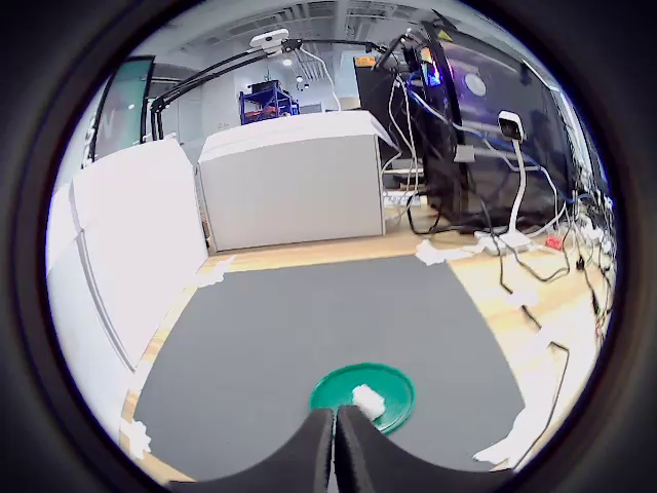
Please report the distance between the lens and the green lid located at (385,383). About 22.0 centimeters from the camera.
Which is at a greater distance from the camera, the surface at (454,367) or the white terminal located at (369,401)? The surface at (454,367) is further.
What is the true 3D distance from the surface at (492,130) to the green lid located at (385,383)? The distance is about 46.0 centimeters.
Does the gap between the lens and the surface at (316,207) exceed 90 centimeters? Write 1 for yes and 0 for no. 0
dist the surface at (318,98) to the white terminal located at (369,401)? They're about 550.9 centimeters apart.
Please tell me the depth of the surface at (477,379) as seen from the camera. Somewhere near 19.7 centimeters.
The surface at (492,130) or the surface at (342,80): which one is nearer the camera? The surface at (492,130) is nearer the lens.
In this image, which is closer: the surface at (318,98) or the surface at (343,154)? Should be the surface at (343,154).
